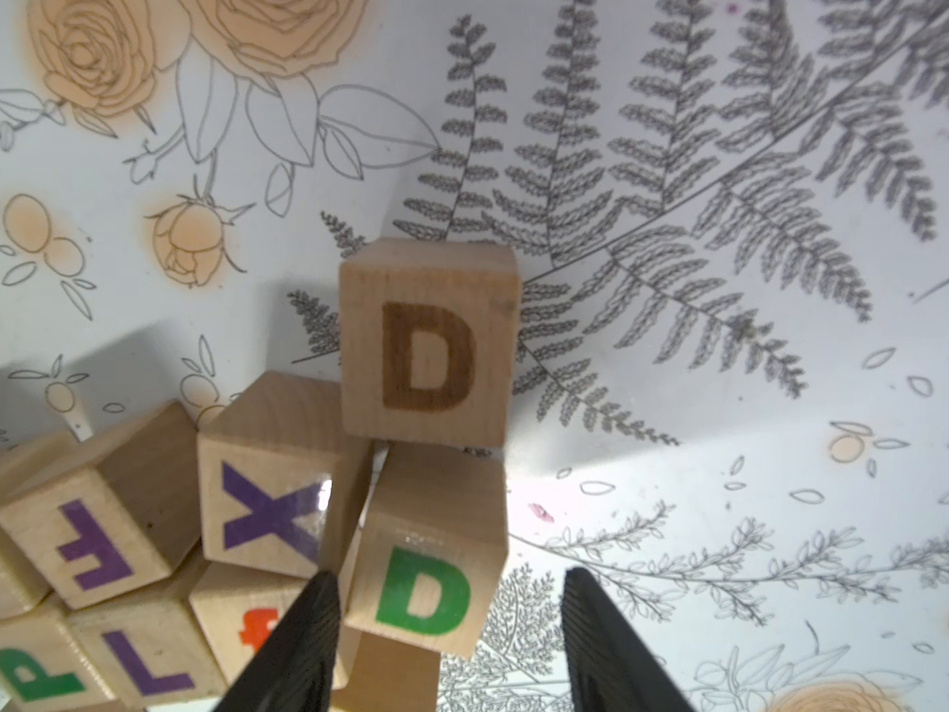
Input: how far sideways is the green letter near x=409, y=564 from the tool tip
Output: Left 0.8cm
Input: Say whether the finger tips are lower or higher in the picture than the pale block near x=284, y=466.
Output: Lower
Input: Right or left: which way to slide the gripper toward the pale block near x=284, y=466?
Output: Left
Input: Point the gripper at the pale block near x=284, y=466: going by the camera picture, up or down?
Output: Up
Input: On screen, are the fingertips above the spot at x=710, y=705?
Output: Yes
